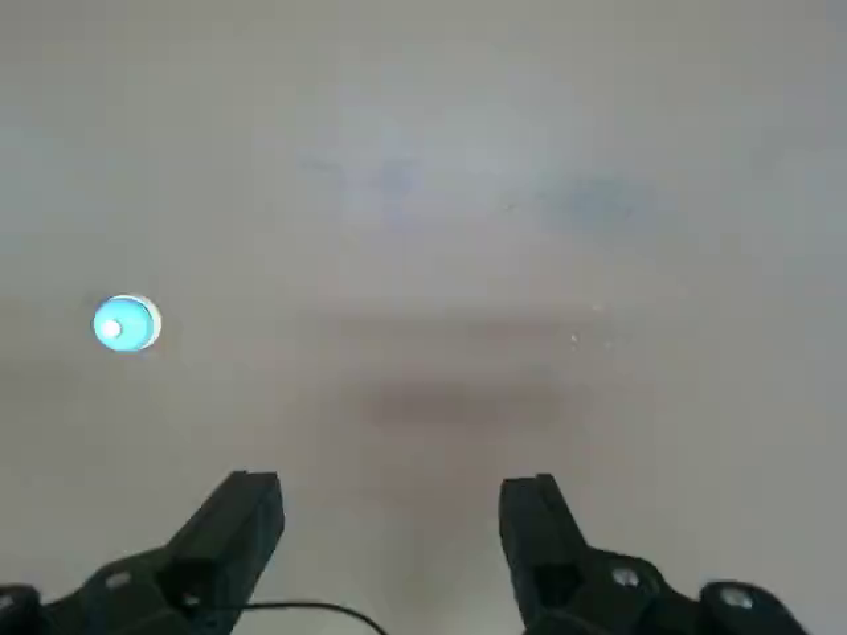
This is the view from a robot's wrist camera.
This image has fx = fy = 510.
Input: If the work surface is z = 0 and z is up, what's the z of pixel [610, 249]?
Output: ~0 millimetres.
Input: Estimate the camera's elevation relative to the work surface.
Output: ~556 millimetres.
